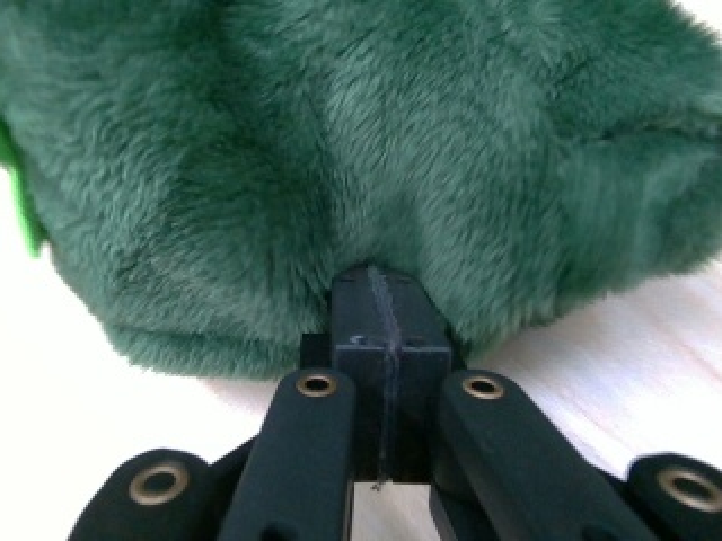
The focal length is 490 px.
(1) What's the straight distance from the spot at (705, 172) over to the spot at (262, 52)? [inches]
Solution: Approximately 3.1 inches.
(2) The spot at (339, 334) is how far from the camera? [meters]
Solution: I'd estimate 0.075 meters.
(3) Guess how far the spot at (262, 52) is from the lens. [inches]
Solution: Somewhere near 3.7 inches.
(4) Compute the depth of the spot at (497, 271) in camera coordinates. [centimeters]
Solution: It's about 8.3 centimeters away.
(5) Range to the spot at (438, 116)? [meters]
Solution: 0.079 meters from the camera.
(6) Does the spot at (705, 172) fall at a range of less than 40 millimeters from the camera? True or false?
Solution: false
